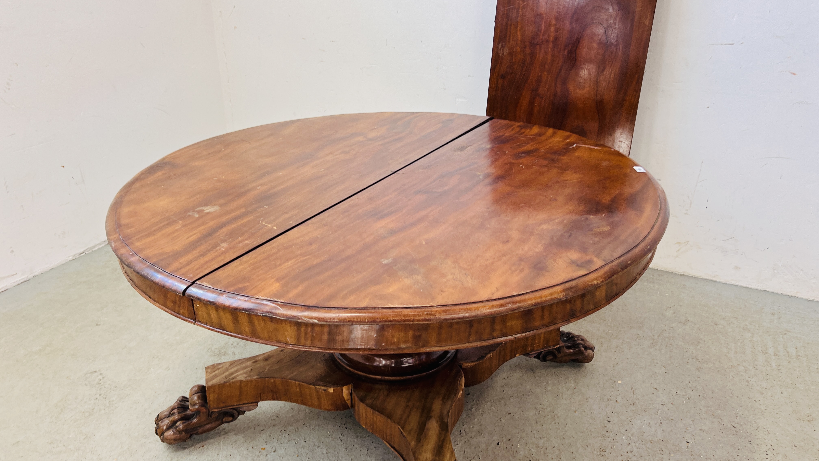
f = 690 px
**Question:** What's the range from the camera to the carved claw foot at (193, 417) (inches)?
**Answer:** 66.0 in

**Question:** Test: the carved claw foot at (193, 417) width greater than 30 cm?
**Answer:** no

